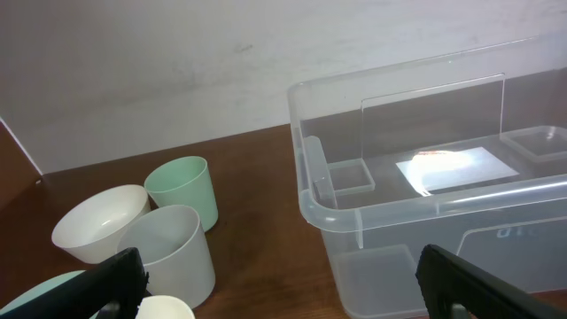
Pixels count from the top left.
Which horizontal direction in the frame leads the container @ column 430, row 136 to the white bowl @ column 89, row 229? left
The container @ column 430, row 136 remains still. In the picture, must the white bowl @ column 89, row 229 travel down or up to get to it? up
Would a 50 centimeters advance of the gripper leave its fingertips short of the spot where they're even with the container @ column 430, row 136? no
